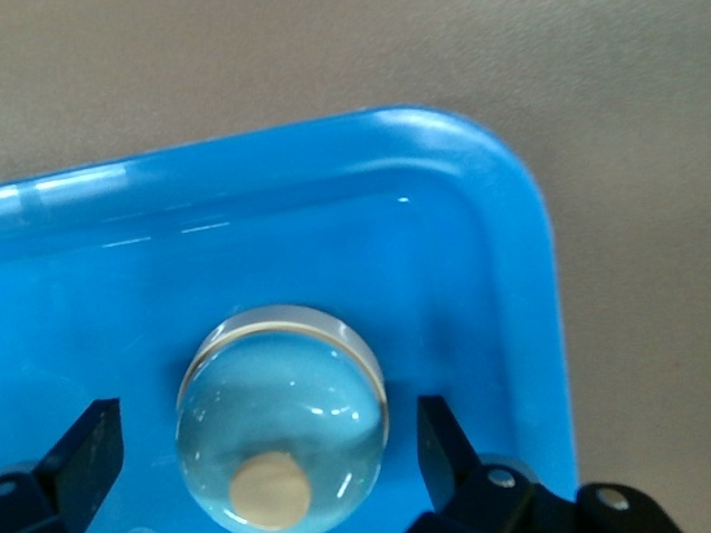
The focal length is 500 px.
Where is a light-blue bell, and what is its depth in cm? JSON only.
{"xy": [280, 417], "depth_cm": 12.4}
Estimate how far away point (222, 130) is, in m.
0.15
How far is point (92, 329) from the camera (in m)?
0.16
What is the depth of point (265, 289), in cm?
15.4
